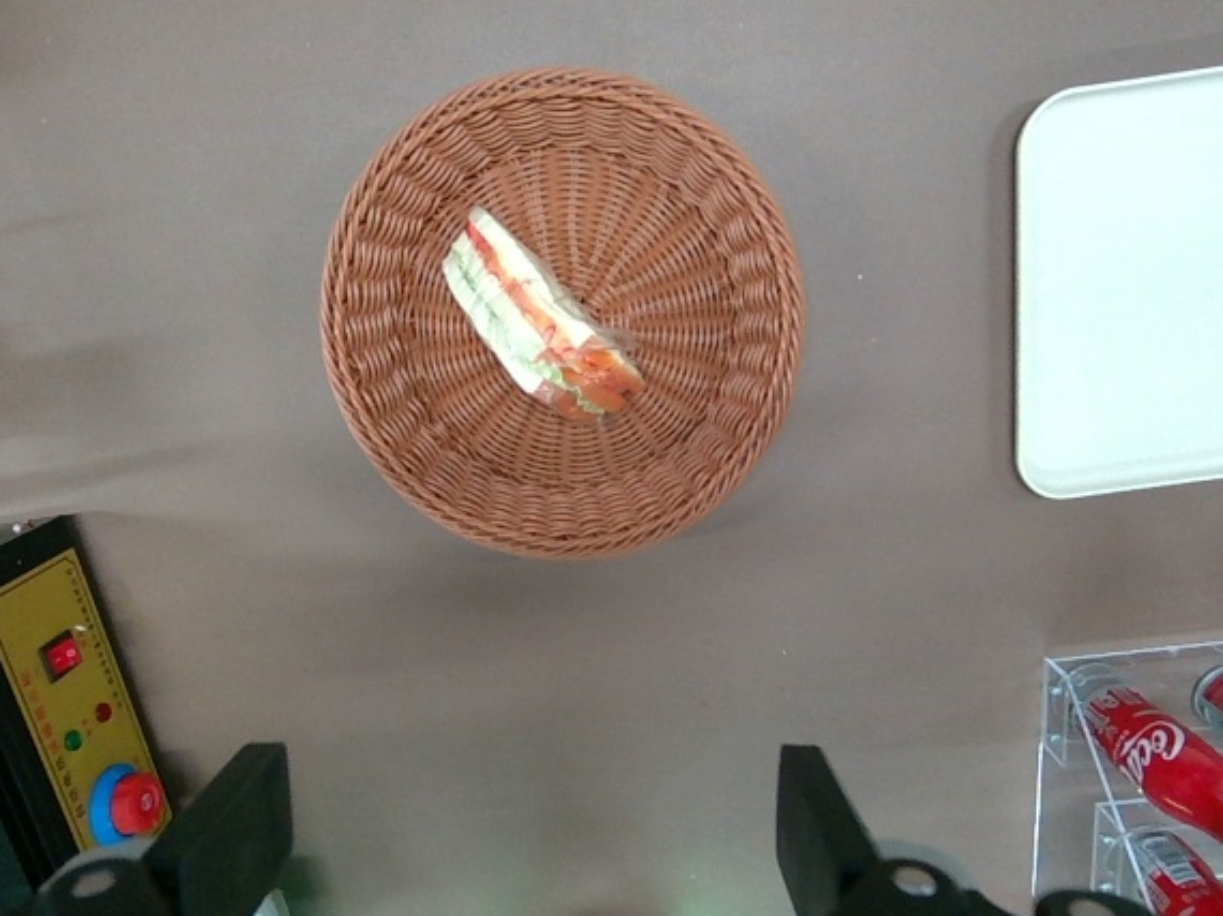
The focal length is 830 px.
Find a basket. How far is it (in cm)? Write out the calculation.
Position in the image: (631, 196)
Edges: (562, 69), (562, 556)
Size in the image = 556 - 69 = 487 px
Real size: about 29.0 cm
Depth = focal length * real size / size in the image = 830 * 29.0 / 487 = 49.4 cm
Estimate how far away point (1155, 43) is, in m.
0.508
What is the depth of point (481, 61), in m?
0.515
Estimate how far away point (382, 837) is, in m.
0.674
